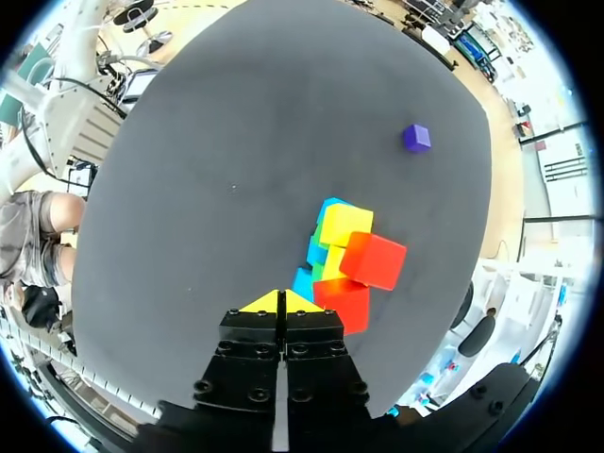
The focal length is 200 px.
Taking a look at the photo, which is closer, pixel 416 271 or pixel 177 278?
pixel 177 278

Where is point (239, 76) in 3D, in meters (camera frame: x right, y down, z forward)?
(-0.071, -0.199, 0.218)

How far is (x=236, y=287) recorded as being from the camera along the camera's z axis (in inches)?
8.36

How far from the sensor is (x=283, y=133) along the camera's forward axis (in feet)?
0.726

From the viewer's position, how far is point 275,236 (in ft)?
0.714

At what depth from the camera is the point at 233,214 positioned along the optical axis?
21.4cm

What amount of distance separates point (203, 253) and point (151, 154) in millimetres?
149

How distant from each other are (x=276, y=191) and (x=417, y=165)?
0.670 feet

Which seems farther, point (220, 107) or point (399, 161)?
point (399, 161)

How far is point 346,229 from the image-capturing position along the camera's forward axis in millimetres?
138

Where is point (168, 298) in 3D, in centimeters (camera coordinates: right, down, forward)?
(-15.3, 9.9, 20.4)

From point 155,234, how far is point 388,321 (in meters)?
0.327

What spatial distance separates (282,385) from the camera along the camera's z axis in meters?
0.207

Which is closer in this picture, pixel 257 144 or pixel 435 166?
pixel 257 144

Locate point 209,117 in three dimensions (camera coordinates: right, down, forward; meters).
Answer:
(-0.101, -0.130, 0.213)

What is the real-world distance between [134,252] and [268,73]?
0.302 meters

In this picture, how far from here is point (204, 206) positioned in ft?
0.692

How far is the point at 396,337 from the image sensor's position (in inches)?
9.03

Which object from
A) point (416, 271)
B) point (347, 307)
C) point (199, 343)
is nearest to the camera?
point (347, 307)

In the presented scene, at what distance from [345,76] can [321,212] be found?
0.211 metres

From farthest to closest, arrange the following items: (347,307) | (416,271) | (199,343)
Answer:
(416,271), (199,343), (347,307)

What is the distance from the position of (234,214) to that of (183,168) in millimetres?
87

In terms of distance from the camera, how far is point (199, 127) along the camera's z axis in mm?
211
